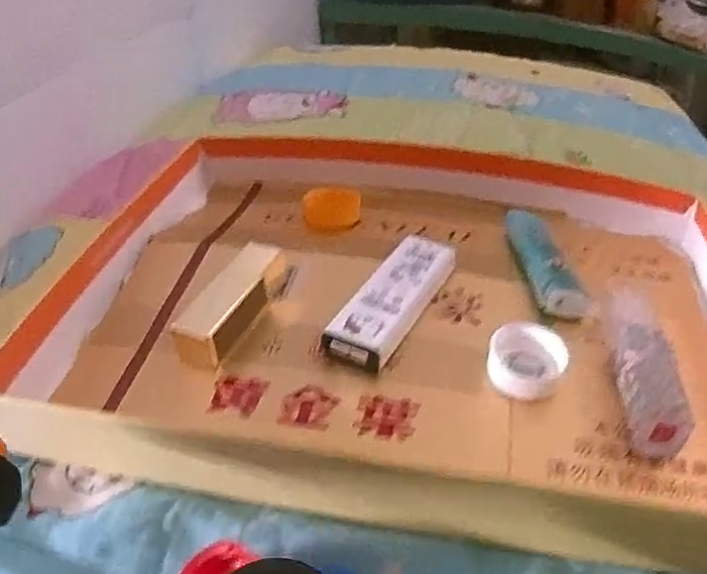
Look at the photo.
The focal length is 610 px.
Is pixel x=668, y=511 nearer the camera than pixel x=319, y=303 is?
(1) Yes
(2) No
1
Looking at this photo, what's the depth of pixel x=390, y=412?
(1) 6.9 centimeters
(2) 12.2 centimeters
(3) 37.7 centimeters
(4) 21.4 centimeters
4
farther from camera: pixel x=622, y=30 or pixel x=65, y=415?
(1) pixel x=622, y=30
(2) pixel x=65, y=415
1
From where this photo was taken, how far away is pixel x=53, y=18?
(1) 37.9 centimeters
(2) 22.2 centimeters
1
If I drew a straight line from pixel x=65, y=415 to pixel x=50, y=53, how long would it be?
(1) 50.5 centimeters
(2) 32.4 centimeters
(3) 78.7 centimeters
2
